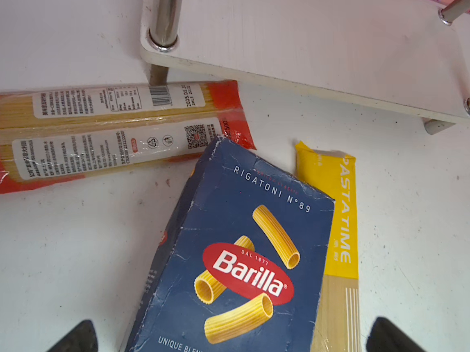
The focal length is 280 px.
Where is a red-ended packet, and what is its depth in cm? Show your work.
Pixel: (85, 131)
Edge pixels: (88, 87), (94, 174)
Span in pixels = √((94 − 88)² + (174 − 87)²) = 87 px
True span ≈ 8.1 cm
Distance = focal length × true span ÷ span in pixels = 280 × 8.1 ÷ 87 = 26.1 cm
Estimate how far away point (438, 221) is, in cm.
42.5
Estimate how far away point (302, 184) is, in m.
0.274
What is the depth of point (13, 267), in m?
0.236
